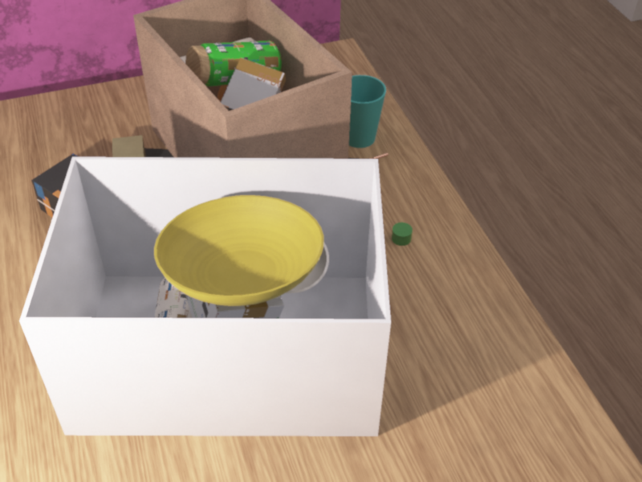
Identify the one closer to the camera: the box at (x=251, y=84) or the spot at (x=136, y=369). Use a full sentence.

Of the spot at (x=136, y=369) and the box at (x=251, y=84), the one nearer the lens is the spot at (x=136, y=369).

quick q: the cylinder at (x=401, y=234) under 0.9 m from the cam? Return a boolean.

False

how far is the spot at (x=356, y=148) from the cup at (x=365, y=111) in real life
Use a full sentence.

The direct distance between the cup at (x=365, y=111) and the spot at (x=356, y=148) works out to 0.08 m.

How distant is the cylinder at (x=401, y=234) from the jar at (x=227, y=58)? Use a full sentence.

A straight line from the jar at (x=227, y=58) to the cylinder at (x=401, y=234) would be 0.37 m long.

Determine the additional camera distance of the spot at (x=46, y=159) over the spot at (x=355, y=202). Use a full sentence.

The extra depth of the spot at (x=46, y=159) over the spot at (x=355, y=202) is 0.28 m.

How far does the jar at (x=227, y=58) lie from the point of view of this shot? Use a full sentence.

In this image, the depth of the jar at (x=227, y=58) is roughly 1.23 m.

How far off is the cup at (x=365, y=111) from whoever took this picture? Use a full sentence.

The distance from the camera to the cup at (x=365, y=111) is 1.32 m.

